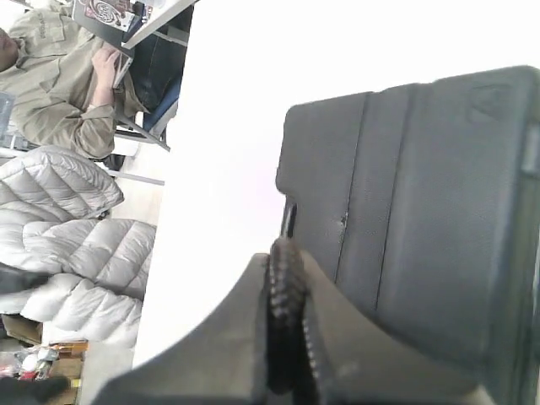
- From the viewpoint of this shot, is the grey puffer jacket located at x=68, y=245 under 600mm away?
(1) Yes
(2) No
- (2)
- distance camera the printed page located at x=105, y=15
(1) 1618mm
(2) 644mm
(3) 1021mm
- (3)
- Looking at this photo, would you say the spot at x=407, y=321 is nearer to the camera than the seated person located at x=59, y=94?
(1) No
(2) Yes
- (2)
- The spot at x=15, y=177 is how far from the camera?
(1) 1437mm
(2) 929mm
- (2)
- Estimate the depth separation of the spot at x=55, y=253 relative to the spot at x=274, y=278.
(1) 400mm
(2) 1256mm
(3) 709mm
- (3)
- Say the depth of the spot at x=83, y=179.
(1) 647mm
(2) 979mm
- (2)
